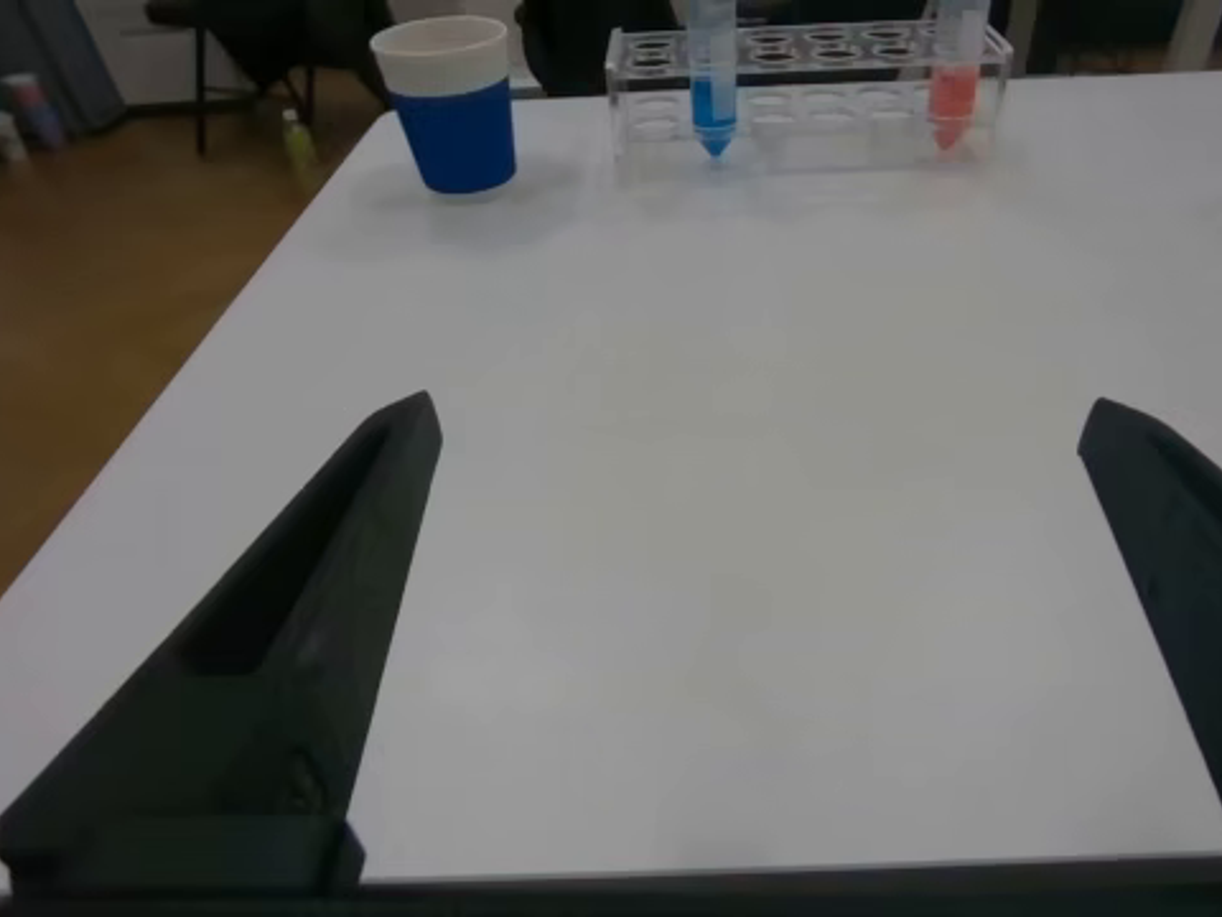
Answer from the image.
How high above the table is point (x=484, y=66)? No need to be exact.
3 inches
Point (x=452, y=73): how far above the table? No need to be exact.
3 inches
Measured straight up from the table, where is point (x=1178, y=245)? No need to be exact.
0 inches
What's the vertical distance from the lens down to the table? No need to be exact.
9 inches
